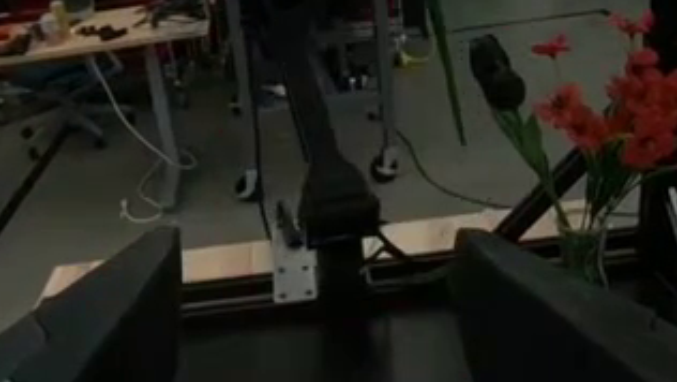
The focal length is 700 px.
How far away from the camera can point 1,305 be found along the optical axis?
2.538 metres

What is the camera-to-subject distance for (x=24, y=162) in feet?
12.622

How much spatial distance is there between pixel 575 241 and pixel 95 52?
253.2 centimetres

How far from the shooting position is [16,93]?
4723 mm

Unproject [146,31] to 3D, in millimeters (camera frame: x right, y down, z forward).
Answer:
(-840, -698, 2924)

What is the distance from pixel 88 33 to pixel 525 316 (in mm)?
3211

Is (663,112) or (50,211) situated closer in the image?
(663,112)

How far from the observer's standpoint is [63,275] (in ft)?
3.155

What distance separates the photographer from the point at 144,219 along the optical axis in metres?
3.069

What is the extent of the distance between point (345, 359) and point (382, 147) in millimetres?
2736

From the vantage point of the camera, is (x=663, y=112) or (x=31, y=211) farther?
(x=31, y=211)

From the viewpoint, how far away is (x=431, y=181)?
10.580ft

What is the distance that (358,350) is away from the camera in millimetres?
784

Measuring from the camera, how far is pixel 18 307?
251.7cm

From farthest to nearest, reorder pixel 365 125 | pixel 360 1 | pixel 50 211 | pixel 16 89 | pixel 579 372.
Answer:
pixel 16 89 → pixel 365 125 → pixel 50 211 → pixel 360 1 → pixel 579 372

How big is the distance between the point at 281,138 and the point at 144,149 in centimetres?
80.8

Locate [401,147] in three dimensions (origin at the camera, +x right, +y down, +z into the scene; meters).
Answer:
(0.311, -0.229, 3.597)

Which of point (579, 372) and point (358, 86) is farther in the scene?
point (358, 86)

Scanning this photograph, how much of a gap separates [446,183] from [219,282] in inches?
93.31

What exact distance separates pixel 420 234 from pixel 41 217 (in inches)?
105.36

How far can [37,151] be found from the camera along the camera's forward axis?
155.54 inches

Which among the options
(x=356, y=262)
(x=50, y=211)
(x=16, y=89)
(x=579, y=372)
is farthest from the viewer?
(x=16, y=89)

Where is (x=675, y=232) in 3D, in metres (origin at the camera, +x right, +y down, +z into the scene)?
(0.375, 0.045, 0.826)
